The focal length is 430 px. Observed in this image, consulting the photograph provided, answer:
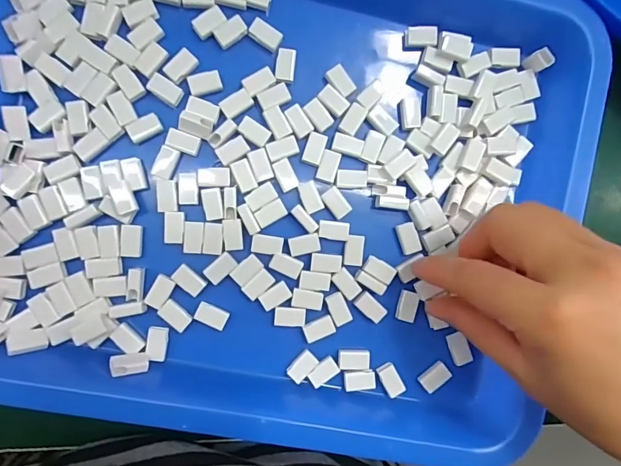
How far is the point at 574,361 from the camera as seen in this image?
0.166 metres

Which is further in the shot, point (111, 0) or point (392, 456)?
point (392, 456)

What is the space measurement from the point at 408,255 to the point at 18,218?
214mm

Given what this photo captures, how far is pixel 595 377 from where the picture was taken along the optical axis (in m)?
0.165

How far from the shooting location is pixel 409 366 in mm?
255

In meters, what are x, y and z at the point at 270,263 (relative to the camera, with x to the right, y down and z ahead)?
(-0.022, 0.017, 0.245)

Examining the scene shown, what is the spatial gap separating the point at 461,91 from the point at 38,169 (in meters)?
0.238

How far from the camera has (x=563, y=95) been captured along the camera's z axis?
0.818 feet

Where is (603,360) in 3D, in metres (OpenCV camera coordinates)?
(0.111, 0.048, 0.163)

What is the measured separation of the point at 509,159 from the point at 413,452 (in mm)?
183

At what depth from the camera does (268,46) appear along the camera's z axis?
0.792ft

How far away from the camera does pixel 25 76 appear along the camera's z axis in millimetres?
225

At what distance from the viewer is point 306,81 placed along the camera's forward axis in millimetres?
245

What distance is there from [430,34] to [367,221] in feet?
0.372

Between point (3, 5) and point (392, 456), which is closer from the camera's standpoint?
point (3, 5)

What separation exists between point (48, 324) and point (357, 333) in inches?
6.66

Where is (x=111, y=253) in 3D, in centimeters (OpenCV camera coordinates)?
(-10.8, 1.1, 23.6)

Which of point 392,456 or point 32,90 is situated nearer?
point 32,90

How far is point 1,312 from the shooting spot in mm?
228

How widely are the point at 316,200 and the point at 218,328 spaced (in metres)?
0.091

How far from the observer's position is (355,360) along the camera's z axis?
0.817ft
